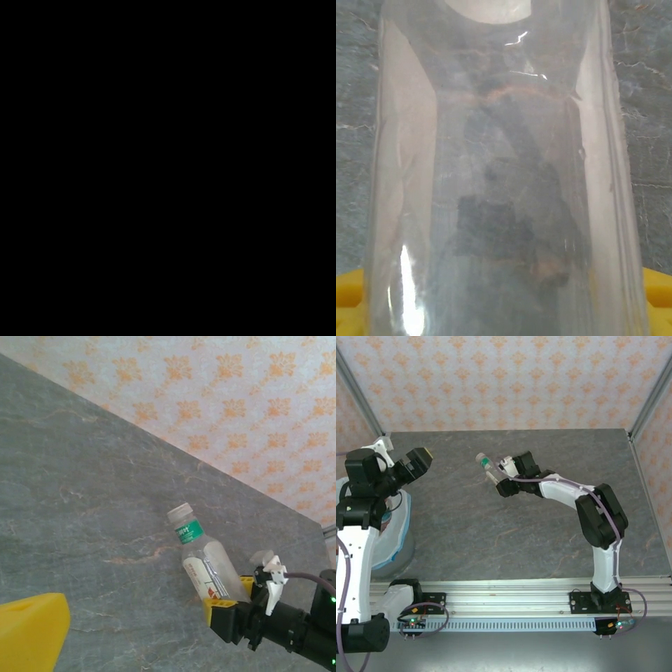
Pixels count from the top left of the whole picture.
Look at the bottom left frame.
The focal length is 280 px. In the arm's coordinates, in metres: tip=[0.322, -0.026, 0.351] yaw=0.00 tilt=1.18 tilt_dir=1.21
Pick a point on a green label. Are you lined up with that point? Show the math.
Green label: pixel (188, 533)
Spot straight below the gripper: (11, 664)
Offset right in the picture ~ 0.162 m
Offset up in the picture ~ 0.179 m
Picture right, in the arm's axes = (cos(yaw), sin(yaw)) = (cos(0.00), sin(0.00)) = (1.000, 0.000)
Picture up, in the arm's axes = (-sin(yaw), cos(yaw)) = (0.000, 1.000)
Move = offset right * picture right + offset up * picture up = 0.162 * (1.000, 0.000) + 0.179 * (0.000, 1.000) = (0.162, 0.179) m
New position = tip + move = (0.322, -0.026) + (0.162, 0.179) = (0.484, 0.153) m
Distance to move = sqrt(0.162**2 + 0.179**2) = 0.241 m
Lined up (within 0.02 m)? 0.241 >= 0.02, so no
